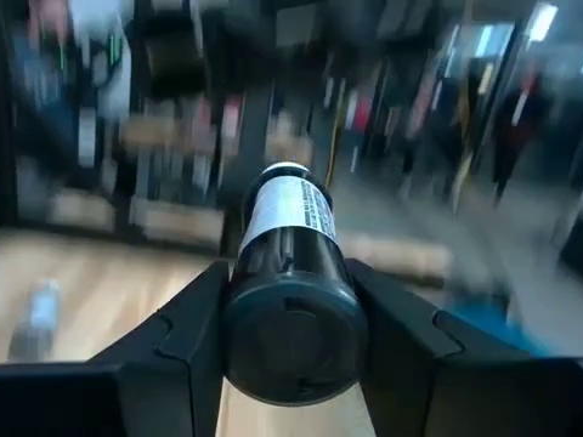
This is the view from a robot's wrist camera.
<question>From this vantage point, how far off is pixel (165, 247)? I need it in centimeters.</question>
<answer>Maybe 59.1cm.</answer>
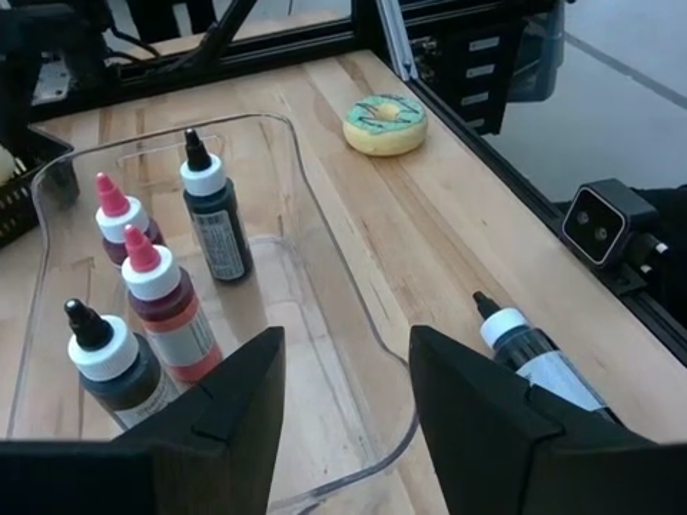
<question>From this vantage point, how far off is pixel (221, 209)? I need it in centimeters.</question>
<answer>Maybe 30.0cm.</answer>
